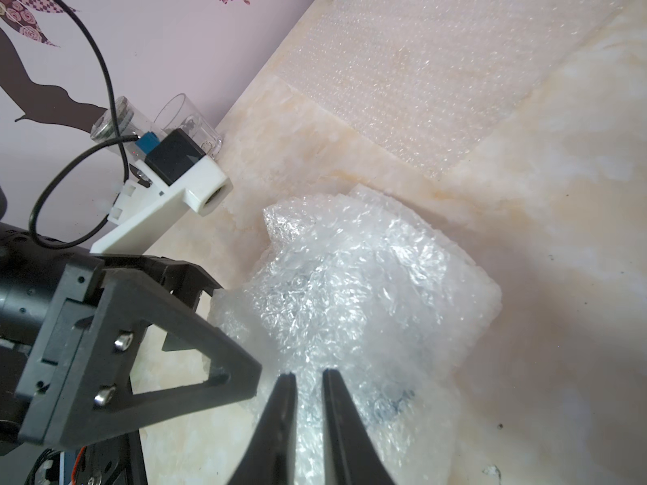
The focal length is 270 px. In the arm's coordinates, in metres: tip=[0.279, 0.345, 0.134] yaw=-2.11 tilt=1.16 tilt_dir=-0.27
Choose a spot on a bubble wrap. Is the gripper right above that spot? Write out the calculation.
Bubble wrap: pixel (421, 69)
Where the gripper would land: (404, 417)
Offset right in the picture ≈ 0.086 m
Offset up in the picture ≈ 0.316 m
Picture right, in the arm's axes = (cos(yaw), sin(yaw)) = (cos(-2.11), sin(-2.11)) = (-0.513, -0.858)
Picture up, in the arm's axes = (-sin(yaw), cos(yaw)) = (0.858, -0.513)
Move = offset right × picture right + offset up × picture up = 0.086 × (-0.513, -0.858) + 0.316 × (0.858, -0.513) = (0.227, -0.236) m
Target = tip + move = (0.279, 0.345) + (0.227, -0.236) = (0.506, 0.109) m
Length of the move = √(0.227² + (-0.236)²) = 0.327 m
Lined up (within 0.02 m)? 0.327 ≥ 0.02, so no
